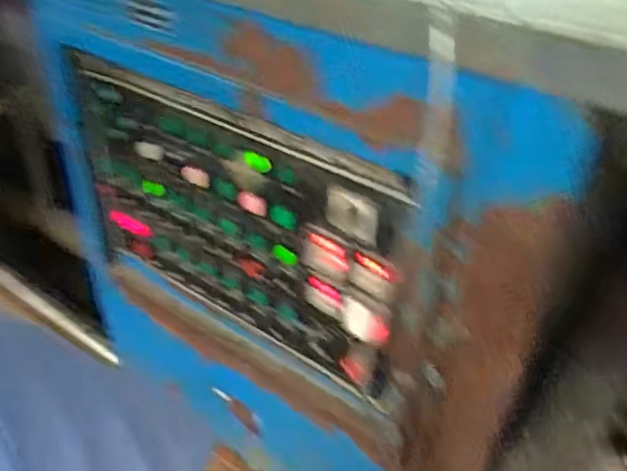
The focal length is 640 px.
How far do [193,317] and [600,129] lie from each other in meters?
0.74

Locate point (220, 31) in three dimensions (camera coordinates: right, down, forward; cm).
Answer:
(-10.3, -22.6, 70.5)

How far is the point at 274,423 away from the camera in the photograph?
1.11m

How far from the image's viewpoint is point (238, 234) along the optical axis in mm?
876

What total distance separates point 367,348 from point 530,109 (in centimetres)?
38.1

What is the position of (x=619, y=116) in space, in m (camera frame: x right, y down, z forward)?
(0.250, -0.097, 0.520)

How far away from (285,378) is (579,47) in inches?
27.05

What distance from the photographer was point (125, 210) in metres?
1.03

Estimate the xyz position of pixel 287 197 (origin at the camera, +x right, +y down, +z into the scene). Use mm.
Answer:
(-33, -48, 792)

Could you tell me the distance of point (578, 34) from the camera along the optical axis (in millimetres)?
478

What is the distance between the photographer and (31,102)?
164.1 centimetres

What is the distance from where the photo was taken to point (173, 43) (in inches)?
29.96

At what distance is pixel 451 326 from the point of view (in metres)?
0.70

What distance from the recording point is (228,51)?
0.71m

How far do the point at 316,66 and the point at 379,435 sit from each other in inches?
20.42

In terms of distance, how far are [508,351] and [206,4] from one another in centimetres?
50.5

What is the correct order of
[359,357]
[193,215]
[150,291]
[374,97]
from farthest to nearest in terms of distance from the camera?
1. [150,291]
2. [193,215]
3. [359,357]
4. [374,97]

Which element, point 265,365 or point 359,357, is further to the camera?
point 265,365

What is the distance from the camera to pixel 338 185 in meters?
0.73

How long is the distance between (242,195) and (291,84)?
18.1cm

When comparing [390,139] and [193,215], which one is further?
[193,215]

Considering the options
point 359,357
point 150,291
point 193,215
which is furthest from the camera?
point 150,291

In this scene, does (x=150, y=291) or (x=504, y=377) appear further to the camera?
(x=150, y=291)
